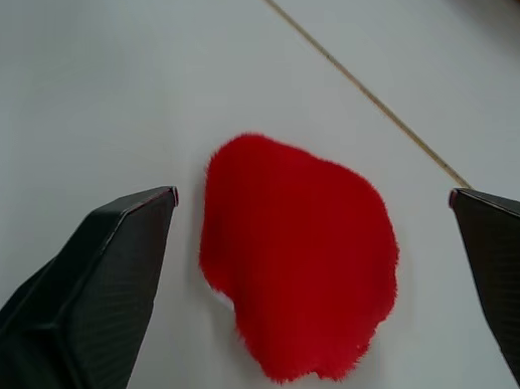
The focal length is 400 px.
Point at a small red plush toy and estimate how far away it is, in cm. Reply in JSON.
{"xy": [298, 268], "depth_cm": 10.9}
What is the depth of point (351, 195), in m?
0.13
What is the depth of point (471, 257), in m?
0.09
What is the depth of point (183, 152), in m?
0.15
